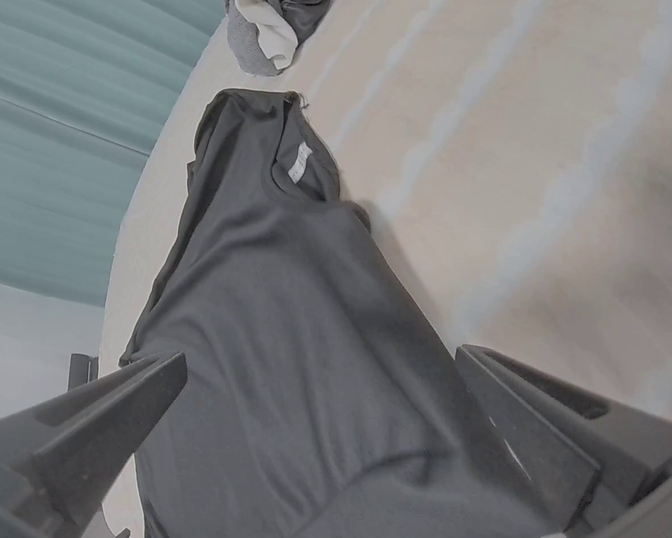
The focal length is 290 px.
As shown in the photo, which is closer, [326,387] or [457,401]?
[457,401]

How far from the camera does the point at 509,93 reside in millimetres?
117

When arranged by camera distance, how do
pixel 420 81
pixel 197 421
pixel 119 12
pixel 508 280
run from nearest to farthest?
pixel 508 280 < pixel 420 81 < pixel 197 421 < pixel 119 12

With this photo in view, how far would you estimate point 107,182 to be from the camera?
1464 mm

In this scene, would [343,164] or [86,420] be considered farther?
[343,164]

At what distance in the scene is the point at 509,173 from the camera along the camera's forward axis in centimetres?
11.7

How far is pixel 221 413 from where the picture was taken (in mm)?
251

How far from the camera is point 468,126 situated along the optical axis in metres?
0.133

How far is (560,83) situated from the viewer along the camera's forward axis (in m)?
0.099

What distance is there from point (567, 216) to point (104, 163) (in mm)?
2028

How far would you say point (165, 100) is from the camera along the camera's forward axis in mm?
1265

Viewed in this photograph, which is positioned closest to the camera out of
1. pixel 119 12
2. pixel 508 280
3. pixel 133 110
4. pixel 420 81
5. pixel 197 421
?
pixel 508 280

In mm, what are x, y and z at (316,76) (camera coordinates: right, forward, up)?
(-16, 244, 184)

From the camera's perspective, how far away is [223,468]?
0.775 ft

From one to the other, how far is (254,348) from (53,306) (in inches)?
109.67

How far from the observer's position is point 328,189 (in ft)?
0.626

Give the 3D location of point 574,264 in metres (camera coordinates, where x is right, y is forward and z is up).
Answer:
(0.090, 0.095, -0.002)

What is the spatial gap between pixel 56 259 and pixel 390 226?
2.599 meters

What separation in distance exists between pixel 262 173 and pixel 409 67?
16.0 centimetres

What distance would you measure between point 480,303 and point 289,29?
336 millimetres

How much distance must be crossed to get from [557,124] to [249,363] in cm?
24.7

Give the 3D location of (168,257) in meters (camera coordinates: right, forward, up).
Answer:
(-0.256, 0.413, 0.009)

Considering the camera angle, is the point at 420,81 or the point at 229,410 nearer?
the point at 420,81
